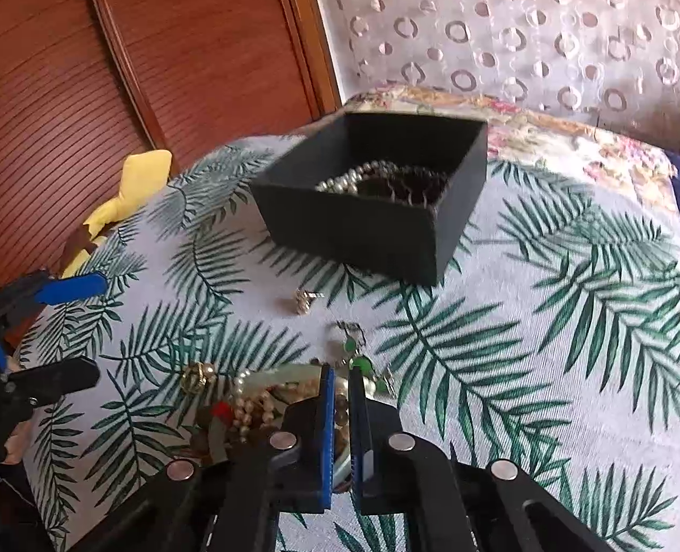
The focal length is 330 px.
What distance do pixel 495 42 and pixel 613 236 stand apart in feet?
6.056

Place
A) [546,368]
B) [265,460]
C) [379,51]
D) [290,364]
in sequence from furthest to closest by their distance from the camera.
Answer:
[379,51], [290,364], [546,368], [265,460]

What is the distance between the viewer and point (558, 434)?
110 mm

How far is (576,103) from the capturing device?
4.230 feet

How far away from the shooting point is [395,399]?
0.143 m

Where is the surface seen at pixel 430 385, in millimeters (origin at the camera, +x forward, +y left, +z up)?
(144, -43, -51)

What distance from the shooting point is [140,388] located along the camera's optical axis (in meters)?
0.178

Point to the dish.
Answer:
(290, 379)

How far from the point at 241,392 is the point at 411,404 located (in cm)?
7.9

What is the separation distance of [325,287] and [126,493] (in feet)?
0.584

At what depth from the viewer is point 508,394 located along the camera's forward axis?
130 mm

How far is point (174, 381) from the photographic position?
0.177 m

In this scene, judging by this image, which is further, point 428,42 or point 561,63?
point 428,42

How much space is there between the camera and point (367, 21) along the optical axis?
1614mm

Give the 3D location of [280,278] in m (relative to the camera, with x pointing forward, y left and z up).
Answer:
(0.218, 0.040, -0.001)

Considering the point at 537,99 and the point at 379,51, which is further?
the point at 379,51

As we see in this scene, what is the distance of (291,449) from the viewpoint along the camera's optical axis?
74 millimetres

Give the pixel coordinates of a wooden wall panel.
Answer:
(77, 70)

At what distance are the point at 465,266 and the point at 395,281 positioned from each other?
0.044 m
